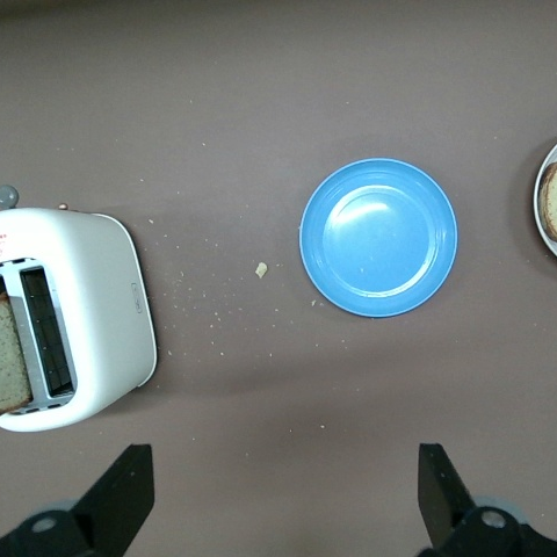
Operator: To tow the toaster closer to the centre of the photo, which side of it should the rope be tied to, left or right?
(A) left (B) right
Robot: (B) right
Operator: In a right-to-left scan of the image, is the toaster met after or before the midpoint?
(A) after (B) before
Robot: (A) after
